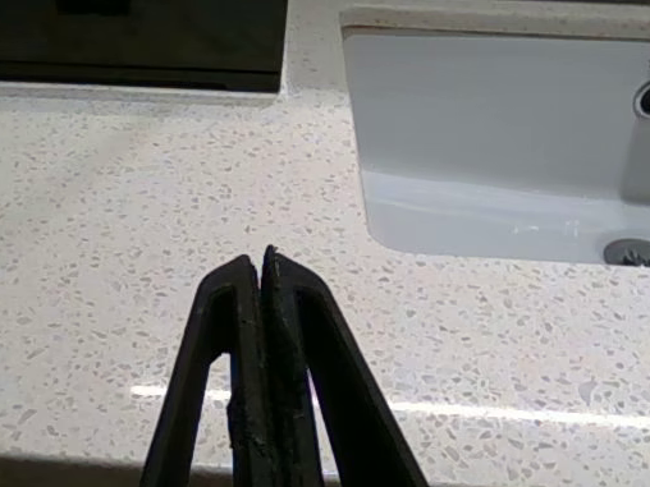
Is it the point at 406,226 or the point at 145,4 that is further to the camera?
the point at 406,226

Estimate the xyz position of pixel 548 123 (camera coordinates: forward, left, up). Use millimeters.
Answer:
(681, -165, 89)

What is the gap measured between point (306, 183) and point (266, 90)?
0.102 meters

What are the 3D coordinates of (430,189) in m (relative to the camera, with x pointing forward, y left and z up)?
(0.688, -0.079, 0.041)

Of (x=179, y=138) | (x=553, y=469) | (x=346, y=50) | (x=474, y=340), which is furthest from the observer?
(x=346, y=50)

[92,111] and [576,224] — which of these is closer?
[92,111]

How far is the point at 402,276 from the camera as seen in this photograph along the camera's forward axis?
1.203 feet

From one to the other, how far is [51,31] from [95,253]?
178 mm

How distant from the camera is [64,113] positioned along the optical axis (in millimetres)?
459

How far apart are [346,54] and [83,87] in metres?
0.221

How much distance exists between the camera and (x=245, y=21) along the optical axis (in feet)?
1.566

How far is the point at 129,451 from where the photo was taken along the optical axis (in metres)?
0.273

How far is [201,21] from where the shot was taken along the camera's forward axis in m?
0.475

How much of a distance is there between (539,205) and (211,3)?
1.128 feet

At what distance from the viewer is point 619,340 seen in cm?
34.5

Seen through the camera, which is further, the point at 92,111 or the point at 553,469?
the point at 92,111

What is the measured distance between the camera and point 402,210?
0.668 meters

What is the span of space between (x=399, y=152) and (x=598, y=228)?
0.546 ft

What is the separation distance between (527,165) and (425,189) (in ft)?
0.268

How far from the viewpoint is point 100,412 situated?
0.932 feet

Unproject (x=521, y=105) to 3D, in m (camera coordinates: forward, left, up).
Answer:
(0.672, -0.143, 0.102)

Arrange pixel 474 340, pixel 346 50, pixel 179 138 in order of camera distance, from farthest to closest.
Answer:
pixel 346 50 > pixel 179 138 > pixel 474 340

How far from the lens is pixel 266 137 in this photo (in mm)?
458
